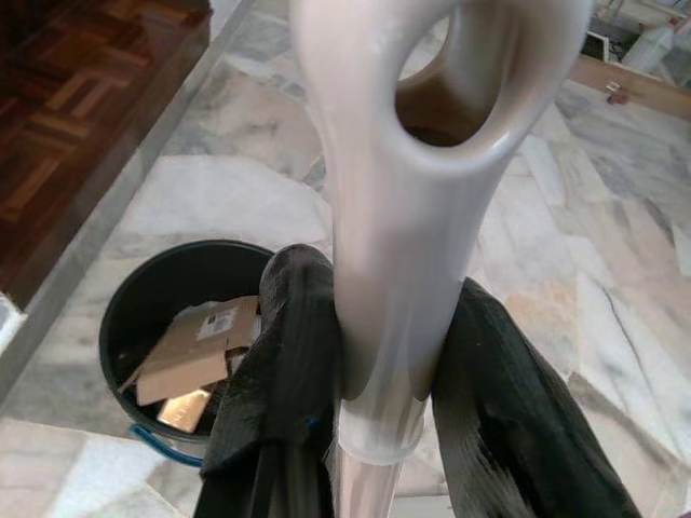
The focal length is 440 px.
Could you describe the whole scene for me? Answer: Two black gripper fingers hold a pale, glossy pole with a hole through its rounded end. Below is a floor of irregular marble-like pieces, with a dark round container holding torn cardboard. A strip of reddish-brown wooden flooring runs along the upper left.
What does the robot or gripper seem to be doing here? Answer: It seems to be gripping a pale pole by its upper end.
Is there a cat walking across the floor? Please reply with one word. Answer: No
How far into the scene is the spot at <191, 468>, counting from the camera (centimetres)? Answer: 72 cm.
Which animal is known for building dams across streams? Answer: Beavers are known for building dams across streams.
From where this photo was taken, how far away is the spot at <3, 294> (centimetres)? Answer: It's roughly 65 cm from the lens.
